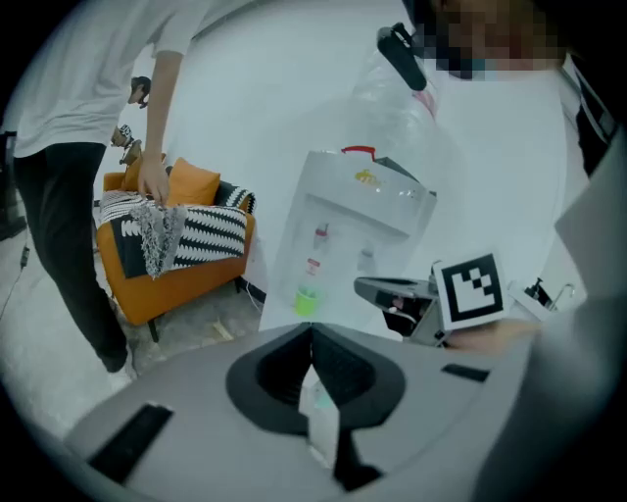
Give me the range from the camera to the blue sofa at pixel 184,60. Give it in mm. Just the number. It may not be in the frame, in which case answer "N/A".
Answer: N/A
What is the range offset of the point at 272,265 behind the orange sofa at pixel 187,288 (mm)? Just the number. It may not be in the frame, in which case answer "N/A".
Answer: 301
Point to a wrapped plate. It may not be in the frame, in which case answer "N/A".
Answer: N/A
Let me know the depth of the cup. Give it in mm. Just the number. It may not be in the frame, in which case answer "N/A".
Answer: 395
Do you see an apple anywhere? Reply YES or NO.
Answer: NO
